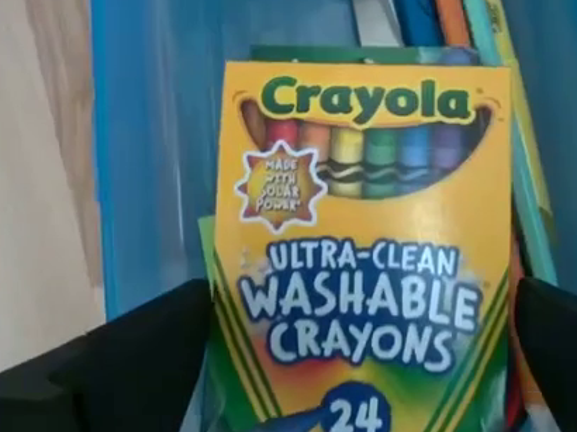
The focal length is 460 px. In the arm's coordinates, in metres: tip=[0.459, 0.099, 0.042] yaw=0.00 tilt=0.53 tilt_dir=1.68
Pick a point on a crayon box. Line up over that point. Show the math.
Crayon box: pixel (362, 259)
Where the gripper would land: (366, 298)
Offset right in the picture ~ -0.001 m
Offset up in the picture ~ 0.009 m
Picture right, in the arm's axes = (cos(yaw), sin(yaw)) = (cos(0.00), sin(0.00)) = (1.000, 0.000)
Picture up, in the arm's axes = (-sin(yaw), cos(yaw)) = (0.000, 1.000)
Move = offset right * picture right + offset up * picture up = -0.001 * (1.000, 0.000) + 0.009 * (0.000, 1.000) = (-0.001, 0.009) m
Target = tip + move = (0.459, 0.099) + (-0.001, 0.009) = (0.458, 0.108) m
Distance to move = sqrt((-0.001)**2 + 0.009**2) = 0.009 m
Lined up before the move (within 0.02 m)? 0.009 < 0.02, so yes
